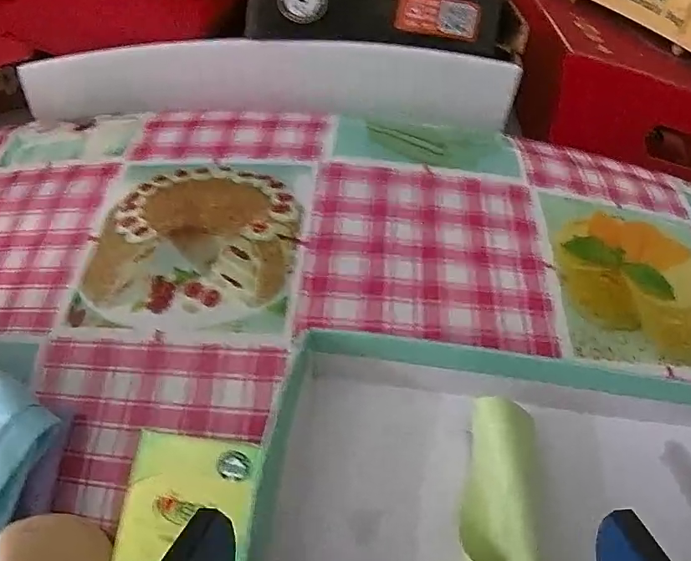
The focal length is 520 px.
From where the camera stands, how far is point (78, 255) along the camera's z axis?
0.809 ft

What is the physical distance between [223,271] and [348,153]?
105 mm

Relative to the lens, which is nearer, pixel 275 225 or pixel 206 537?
pixel 206 537

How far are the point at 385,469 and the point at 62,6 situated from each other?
0.41 m

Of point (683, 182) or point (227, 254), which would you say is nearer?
point (227, 254)

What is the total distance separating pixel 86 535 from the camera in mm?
147

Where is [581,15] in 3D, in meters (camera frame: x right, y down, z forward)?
(0.220, -0.279, 0.428)

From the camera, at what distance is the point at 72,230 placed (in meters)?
0.26

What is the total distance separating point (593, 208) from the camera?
0.919 feet

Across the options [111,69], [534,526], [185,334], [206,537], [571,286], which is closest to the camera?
[206,537]

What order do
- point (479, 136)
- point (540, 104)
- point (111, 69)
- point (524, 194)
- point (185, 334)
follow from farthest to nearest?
1. point (540, 104)
2. point (111, 69)
3. point (479, 136)
4. point (524, 194)
5. point (185, 334)

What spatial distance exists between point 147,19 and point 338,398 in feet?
1.03

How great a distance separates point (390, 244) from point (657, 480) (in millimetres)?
166

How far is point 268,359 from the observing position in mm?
210

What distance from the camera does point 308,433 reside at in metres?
0.18

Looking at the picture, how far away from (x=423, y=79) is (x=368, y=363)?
235 mm

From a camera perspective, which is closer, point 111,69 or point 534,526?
point 534,526

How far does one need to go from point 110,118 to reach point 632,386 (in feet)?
1.15

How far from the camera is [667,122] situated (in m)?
0.37

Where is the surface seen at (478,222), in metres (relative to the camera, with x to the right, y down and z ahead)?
(0.069, -0.032, 0.265)

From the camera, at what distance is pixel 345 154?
293 mm

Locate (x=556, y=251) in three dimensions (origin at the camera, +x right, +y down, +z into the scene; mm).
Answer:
(110, -18, 256)

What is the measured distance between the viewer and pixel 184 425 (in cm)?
19.1
